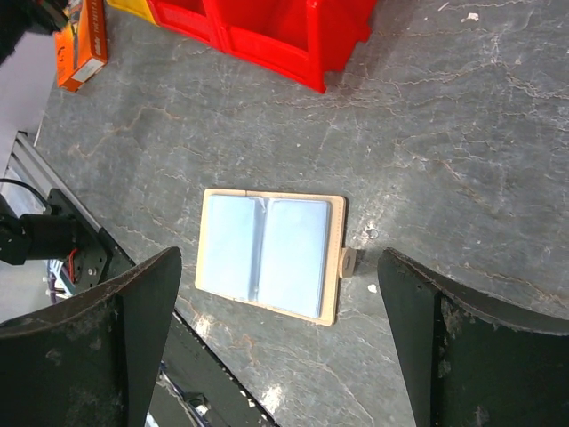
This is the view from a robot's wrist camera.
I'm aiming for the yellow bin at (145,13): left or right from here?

left

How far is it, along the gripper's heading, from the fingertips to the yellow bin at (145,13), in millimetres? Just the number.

346

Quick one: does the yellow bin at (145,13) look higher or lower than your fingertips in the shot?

higher

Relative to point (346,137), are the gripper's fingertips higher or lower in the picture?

lower

